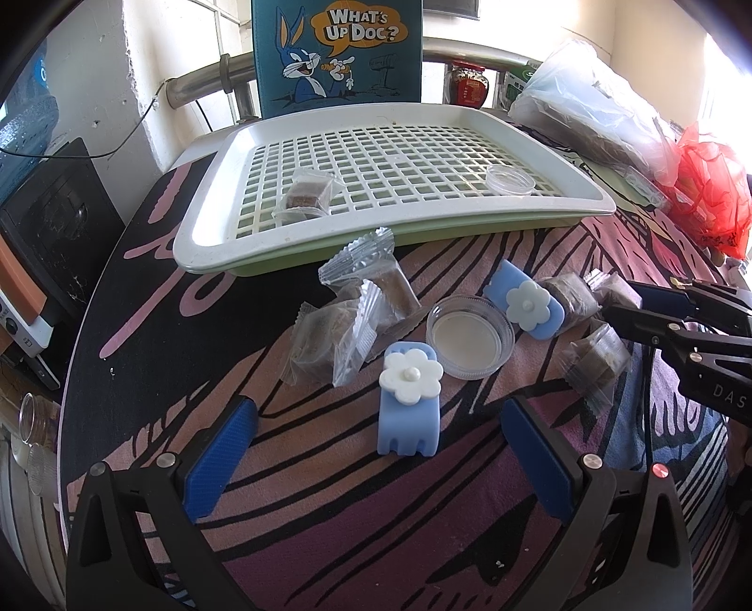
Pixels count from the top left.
- the white flower at (411,376) - width: 0.9 inches
- depth at the white flower at (411,376): 3.8 inches
